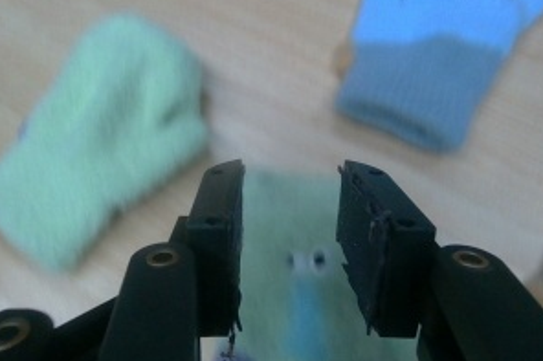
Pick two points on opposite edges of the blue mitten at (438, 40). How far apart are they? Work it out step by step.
Actual span: about 7.4 cm
Endpoints: (360, 7), (500, 67)
Apparent span = sqrt((500 - 360)^2 + (67 - 7)^2) = 152 px
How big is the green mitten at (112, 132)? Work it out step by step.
Actual span: about 10.8 cm
Endpoints: (25, 252), (178, 43)
Apparent span = sqrt((178 - 25)^2 + (252 - 43)^2) = 259 px
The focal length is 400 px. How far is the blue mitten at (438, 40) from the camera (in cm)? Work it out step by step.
Distance = focal length * actual span / apparent span = 400 * 7.4 / 152 = 19.5 cm
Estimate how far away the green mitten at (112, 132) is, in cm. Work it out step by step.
Distance = focal length * actual span / apparent span = 400 * 10.8 / 259 = 16.7 cm
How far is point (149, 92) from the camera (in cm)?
17.3
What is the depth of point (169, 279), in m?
0.062
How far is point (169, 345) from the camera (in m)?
0.050
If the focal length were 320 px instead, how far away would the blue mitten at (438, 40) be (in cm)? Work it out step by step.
Distance = focal length * actual span / apparent span = 320 * 7.4 / 152 = 15.6 cm
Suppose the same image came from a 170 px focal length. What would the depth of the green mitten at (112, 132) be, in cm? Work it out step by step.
Distance = focal length * actual span / apparent span = 170 * 10.8 / 259 = 7.1 cm
